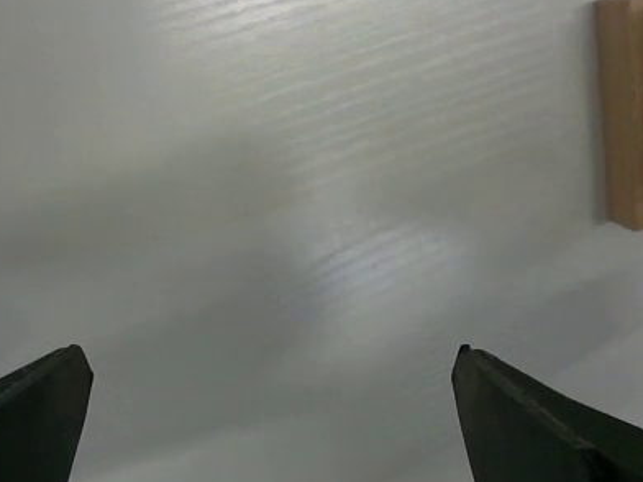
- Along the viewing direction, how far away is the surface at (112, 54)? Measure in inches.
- 6.5 in
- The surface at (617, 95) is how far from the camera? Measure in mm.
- 206 mm
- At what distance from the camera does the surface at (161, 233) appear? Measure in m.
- 0.185 m
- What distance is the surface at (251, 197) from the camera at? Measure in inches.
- 7.5 in
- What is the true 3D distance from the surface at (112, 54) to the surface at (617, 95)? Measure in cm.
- 15.1 cm
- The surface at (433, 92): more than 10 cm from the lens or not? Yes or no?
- yes
